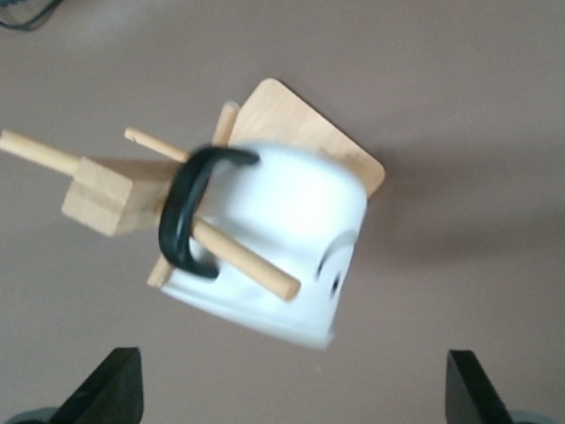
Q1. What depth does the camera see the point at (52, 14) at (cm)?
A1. Close to 59.1 cm.

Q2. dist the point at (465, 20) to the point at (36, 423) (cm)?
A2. Roughly 49.9 cm in a straight line.

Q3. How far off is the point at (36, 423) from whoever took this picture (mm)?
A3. The depth is 118 mm.

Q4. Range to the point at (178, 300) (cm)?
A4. Around 58.0 cm.

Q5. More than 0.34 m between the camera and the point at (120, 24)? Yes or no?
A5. yes

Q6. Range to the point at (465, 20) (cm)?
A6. Approximately 49.1 cm.

